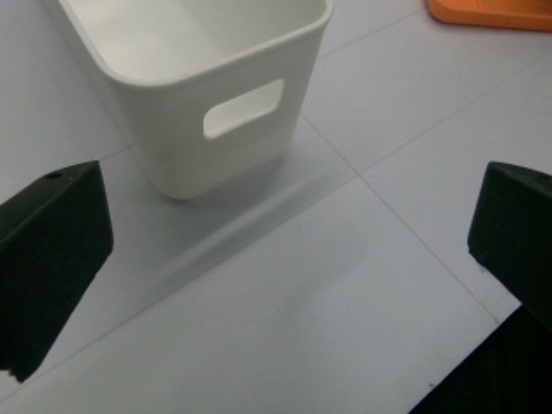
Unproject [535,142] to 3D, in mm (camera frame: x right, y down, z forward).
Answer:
(173, -43, 253)

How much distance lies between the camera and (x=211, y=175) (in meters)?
0.195

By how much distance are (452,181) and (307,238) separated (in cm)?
10.0

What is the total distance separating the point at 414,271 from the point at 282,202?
0.081 m

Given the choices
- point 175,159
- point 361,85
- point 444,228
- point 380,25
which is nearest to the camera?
point 175,159

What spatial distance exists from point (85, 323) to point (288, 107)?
14.2cm

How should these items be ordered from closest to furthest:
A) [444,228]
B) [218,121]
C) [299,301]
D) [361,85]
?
[299,301], [444,228], [218,121], [361,85]

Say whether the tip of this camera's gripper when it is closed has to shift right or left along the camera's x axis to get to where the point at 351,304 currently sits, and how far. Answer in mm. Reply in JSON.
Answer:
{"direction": "right", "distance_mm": 36}

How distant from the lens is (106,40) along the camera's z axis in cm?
26.4

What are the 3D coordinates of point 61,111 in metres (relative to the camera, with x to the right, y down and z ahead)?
(-0.136, -0.061, 0.232)

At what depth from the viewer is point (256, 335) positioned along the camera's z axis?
0.179 metres

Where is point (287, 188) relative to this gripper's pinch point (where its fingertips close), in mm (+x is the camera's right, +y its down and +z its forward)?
(5, -6, 112)

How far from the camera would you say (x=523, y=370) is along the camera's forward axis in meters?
0.181

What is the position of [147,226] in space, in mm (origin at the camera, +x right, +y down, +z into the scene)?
(-69, 11, 200)

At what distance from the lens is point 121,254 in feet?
0.630

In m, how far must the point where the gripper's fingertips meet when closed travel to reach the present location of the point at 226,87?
0.059

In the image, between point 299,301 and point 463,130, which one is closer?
point 299,301

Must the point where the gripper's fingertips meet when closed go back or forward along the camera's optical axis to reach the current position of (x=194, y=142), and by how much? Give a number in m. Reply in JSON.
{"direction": "forward", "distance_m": 0.055}

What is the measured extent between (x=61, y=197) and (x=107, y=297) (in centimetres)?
12.4

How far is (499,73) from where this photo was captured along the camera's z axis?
0.926ft

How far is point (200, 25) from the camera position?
0.916ft

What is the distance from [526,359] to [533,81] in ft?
0.674

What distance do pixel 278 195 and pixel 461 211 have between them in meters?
0.108

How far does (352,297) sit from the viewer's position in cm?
19.2

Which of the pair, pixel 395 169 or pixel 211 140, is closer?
pixel 211 140

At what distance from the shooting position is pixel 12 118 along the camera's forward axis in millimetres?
227
